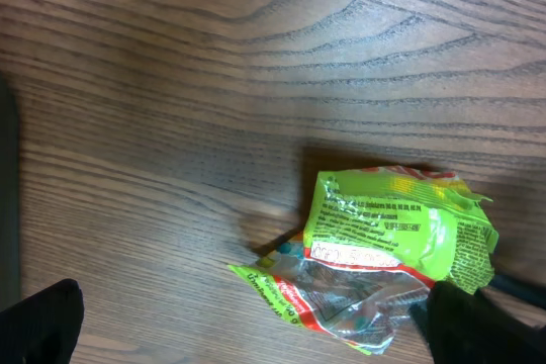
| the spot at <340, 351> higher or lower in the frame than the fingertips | lower |
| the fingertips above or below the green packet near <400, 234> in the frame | below |
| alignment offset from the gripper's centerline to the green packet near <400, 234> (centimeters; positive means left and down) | [-8, 2] |
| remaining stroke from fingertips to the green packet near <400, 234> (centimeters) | 6 |
